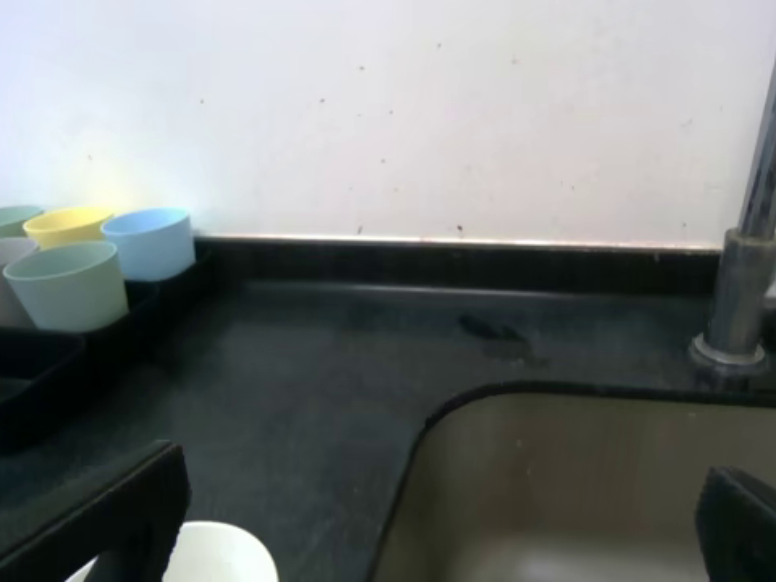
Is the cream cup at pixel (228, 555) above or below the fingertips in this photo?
below
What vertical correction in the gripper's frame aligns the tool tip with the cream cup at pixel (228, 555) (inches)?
3.4 down
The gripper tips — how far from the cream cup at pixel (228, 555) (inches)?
4.8
